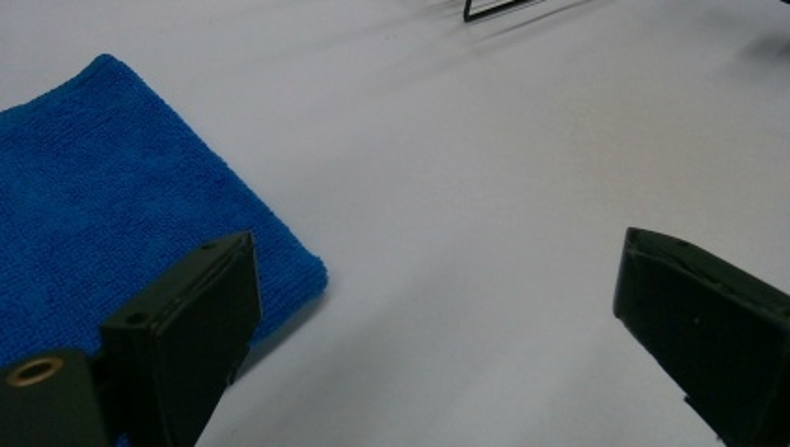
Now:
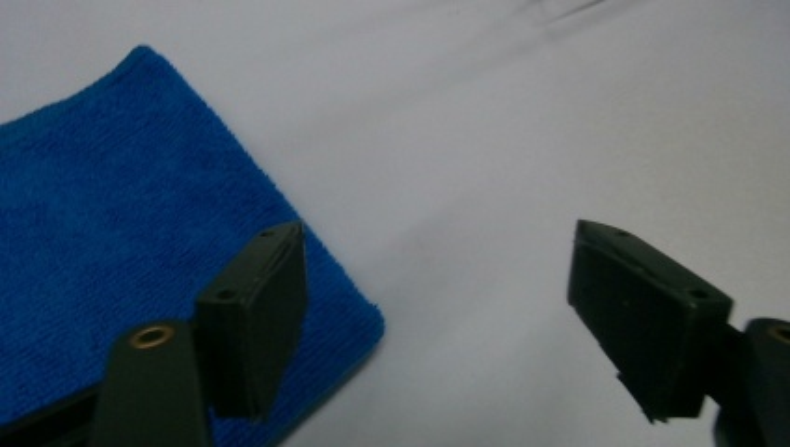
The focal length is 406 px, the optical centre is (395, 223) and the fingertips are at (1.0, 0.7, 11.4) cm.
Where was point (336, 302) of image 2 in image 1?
[281, 252]
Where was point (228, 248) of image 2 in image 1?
[181, 215]
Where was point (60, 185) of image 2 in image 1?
[23, 171]
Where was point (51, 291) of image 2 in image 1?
[9, 256]
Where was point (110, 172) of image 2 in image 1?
[72, 159]
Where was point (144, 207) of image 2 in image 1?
[103, 187]
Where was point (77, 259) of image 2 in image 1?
[36, 230]
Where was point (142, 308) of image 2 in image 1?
[98, 267]
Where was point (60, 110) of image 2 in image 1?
[26, 109]
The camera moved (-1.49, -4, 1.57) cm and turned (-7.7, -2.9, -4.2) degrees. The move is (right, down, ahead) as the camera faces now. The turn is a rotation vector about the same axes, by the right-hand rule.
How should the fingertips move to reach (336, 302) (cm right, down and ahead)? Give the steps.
Match in image 1: (281, 252)
Lens distortion: small
Without the rotation = (281, 252) rotated by (7.7, 2.9, 4.2) degrees = (303, 190)
Parallax in y = 190 - 302 = -112 px
Pixels from centre = 190 - 223 = -33 px
Depth = (focal length × move down - pixels from centre × move ahead) / parallax = (406 × (-4) - (-33) × 1.57) / (-112) = (-1624 - (-51.81)) / (-112) = -1572.19 / (-112) = 14.0 cm
Right of the camera = (x - centre x) × depth / focal length = (336 - 395) × 14.0 / 406 = -2.0 cm
Down from the camera = (y - centre y) × depth / focal length = (302 - 223) × 14.0 / 406 = 2.7 cm
From the fingertips = (right, down, depth) - fingertips = (-2.0, 2.7, 14.0) - (1.0, 0.7, 11.4) = (-3.0, 2.0, 2.6) cm
Is that point where the fingertips would close? no
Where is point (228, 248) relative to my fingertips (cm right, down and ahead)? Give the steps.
Match in image 1: (181, 215)
Lens distortion: small
Without the rotation = (181, 215) rotated by (7.7, 2.9, 4.2) degrees = (207, 146)
Parallax in y = 146 - 248 = -102 px
Pixels from centre = 146 - 223 = -77 px
Depth = (focal length × move down - pixels from centre × move ahead) / parallax = (406 × (-4) - (-77) × 1.57) / (-102) = (-1624 - (-120.89)) / (-102) = -1503.11 / (-102) = 14.7 cm
Right of the camera = (x - centre x) × depth / focal length = (228 - 395) × 14.7 / 406 = -6.0 cm
Down from the camera = (y - centre y) × depth / focal length = (248 - 223) × 14.7 / 406 = 0.9 cm
From the fingertips = (right, down, depth) - fingertips = (-6.0, 0.9, 14.7) - (1.0, 0.7, 11.4) = (-7.0, 0.2, 3.3) cm
Is that point where the fingertips would close? no
